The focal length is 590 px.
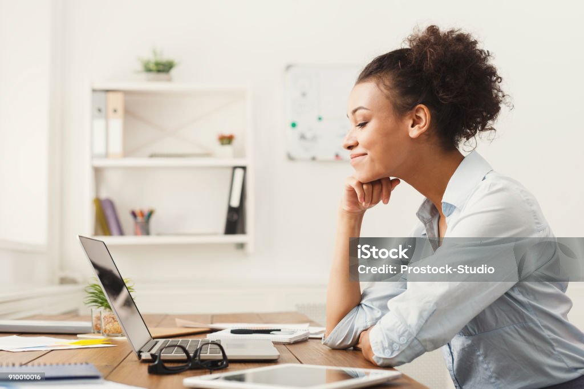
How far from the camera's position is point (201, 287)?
287 cm

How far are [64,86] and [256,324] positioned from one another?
2037mm

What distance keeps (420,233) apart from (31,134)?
2.13m

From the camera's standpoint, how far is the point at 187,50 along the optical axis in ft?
10.2

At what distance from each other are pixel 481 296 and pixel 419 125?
409 mm

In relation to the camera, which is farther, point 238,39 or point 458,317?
point 238,39

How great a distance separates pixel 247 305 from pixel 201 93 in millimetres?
1093

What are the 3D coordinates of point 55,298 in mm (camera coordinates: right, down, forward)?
(-985, 432, 2467)

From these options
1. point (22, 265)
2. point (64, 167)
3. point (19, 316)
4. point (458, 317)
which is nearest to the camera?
point (458, 317)

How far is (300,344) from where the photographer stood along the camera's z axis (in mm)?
1247

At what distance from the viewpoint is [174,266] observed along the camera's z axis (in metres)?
3.04

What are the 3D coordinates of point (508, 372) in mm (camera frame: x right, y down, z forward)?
(396, 326, 1085)

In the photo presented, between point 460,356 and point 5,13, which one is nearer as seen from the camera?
point 460,356

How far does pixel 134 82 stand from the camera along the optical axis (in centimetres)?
293

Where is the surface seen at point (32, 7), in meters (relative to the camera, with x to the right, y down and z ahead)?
(-1.25, -0.90, 2.87)

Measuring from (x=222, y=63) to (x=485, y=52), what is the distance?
1.98m

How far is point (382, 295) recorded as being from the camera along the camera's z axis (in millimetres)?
1242

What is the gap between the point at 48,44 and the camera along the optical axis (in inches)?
114

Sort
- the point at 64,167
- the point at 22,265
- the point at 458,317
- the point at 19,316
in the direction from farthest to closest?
the point at 64,167 → the point at 22,265 → the point at 19,316 → the point at 458,317

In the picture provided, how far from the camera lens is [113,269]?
1.21 meters

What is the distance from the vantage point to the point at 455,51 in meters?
1.26

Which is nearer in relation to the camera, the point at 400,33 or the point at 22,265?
the point at 22,265

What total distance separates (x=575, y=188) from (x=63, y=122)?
2719 millimetres
